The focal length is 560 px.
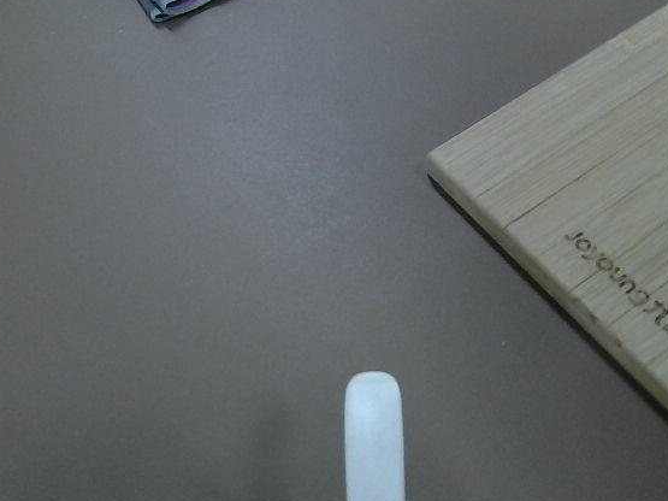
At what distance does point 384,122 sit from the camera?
0.350 m

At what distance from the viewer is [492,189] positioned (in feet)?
0.973

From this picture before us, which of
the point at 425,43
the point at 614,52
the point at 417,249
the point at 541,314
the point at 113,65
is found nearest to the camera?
the point at 541,314

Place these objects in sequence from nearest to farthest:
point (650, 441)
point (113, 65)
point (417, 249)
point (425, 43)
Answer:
point (650, 441), point (417, 249), point (425, 43), point (113, 65)

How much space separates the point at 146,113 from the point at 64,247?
0.108 meters

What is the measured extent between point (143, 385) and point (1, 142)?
0.709 feet

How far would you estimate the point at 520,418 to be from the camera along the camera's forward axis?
0.835ft

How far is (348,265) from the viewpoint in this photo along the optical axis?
0.995 feet

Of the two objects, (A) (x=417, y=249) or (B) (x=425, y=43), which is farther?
(B) (x=425, y=43)

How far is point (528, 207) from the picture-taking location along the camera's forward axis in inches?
11.37

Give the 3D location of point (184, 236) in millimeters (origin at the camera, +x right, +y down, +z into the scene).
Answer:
(-87, -8, 325)

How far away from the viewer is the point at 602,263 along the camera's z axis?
0.269m

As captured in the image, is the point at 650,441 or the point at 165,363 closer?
the point at 650,441

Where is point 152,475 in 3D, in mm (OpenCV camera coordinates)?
(-85, 106, 260)

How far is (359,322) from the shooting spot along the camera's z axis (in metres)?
0.286

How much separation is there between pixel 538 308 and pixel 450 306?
4.3 cm

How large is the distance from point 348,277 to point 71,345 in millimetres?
153

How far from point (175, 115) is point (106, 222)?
89 millimetres

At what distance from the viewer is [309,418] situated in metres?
0.265

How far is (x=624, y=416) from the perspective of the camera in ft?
0.821

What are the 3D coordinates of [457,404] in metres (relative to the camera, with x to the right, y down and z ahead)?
(0.058, 0.072, 0.261)

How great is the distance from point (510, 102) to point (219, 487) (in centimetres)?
25.9

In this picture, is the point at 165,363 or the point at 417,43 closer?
the point at 165,363
